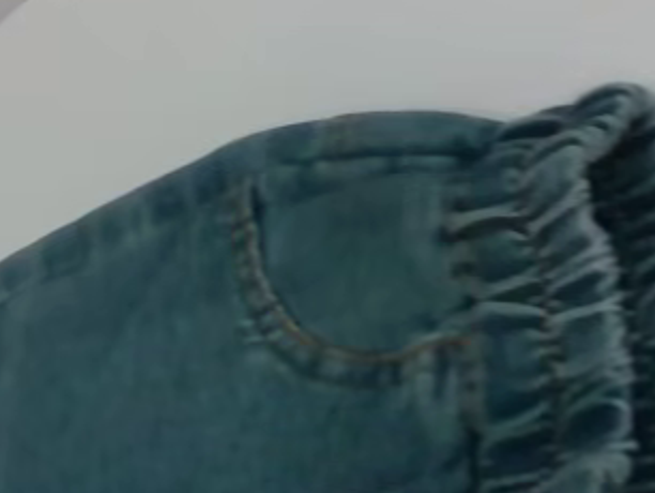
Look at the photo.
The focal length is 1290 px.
For the spot at pixel column 73, row 337 versus the spot at pixel column 307, row 204, closer to the camera is the spot at pixel column 307, row 204.
Judging by eye, the spot at pixel column 600, row 299 is 300 mm from the camera.
Of the spot at pixel column 300, row 18 and the spot at pixel column 587, row 470, nearest the camera position is the spot at pixel column 587, row 470.
Judging by eye, the spot at pixel column 315, row 161 is 389 mm from the camera.
